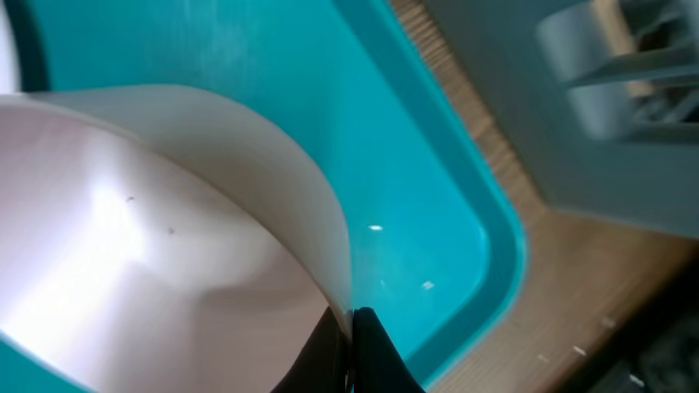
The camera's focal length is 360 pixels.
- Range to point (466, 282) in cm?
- About 21.7 centimeters from the camera.
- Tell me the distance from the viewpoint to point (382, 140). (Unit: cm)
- 18.1 centimeters, roughly.
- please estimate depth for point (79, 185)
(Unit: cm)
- Somewhere near 12.0 centimeters.
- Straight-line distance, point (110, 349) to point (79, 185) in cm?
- 6.2 centimeters
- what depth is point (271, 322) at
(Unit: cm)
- Close to 13.7 centimeters.
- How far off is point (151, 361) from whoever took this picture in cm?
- Roughly 13.4 centimeters from the viewpoint.
